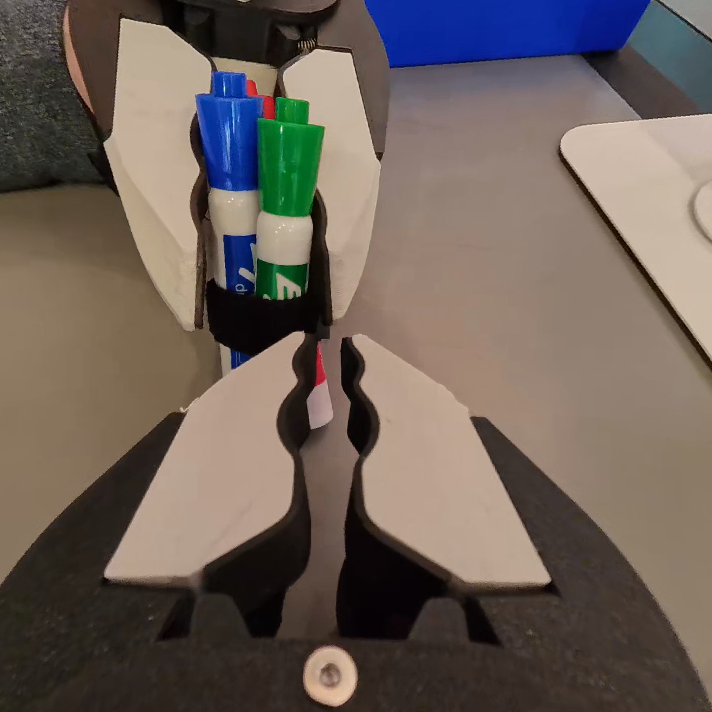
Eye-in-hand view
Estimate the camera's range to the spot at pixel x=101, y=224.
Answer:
Somewhere near 24.8 cm.
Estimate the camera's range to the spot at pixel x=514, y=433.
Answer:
Somewhere near 19.0 cm.
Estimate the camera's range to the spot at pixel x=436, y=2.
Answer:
Somewhere near 32.6 cm.
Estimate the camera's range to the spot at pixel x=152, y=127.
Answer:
Somewhere near 12.4 cm.
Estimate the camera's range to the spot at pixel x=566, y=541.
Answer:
Somewhere near 7.0 cm.
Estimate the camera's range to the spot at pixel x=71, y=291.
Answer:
Somewhere near 21.9 cm.
